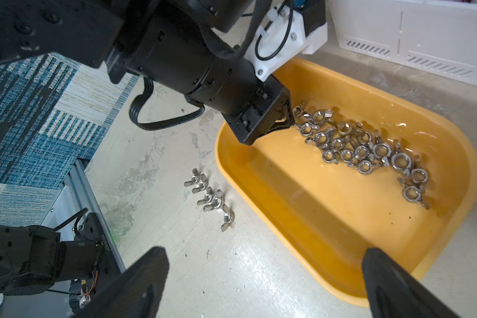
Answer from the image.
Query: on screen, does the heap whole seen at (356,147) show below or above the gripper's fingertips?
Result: above
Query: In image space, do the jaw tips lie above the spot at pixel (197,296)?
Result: yes
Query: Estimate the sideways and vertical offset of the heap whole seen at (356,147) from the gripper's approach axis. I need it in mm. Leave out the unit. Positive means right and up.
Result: (109, -30)
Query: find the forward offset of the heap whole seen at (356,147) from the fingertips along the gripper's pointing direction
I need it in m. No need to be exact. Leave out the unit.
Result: 0.16
